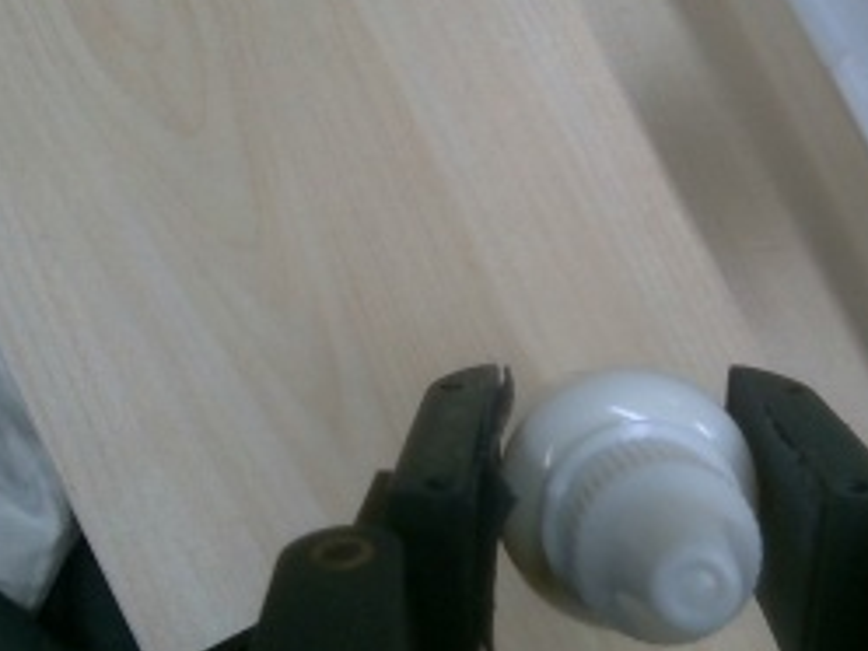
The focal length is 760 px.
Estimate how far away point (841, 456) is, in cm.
8.1
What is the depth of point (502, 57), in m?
0.18
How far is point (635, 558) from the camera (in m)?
0.07
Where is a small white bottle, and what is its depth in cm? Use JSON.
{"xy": [631, 526], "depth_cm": 7.5}
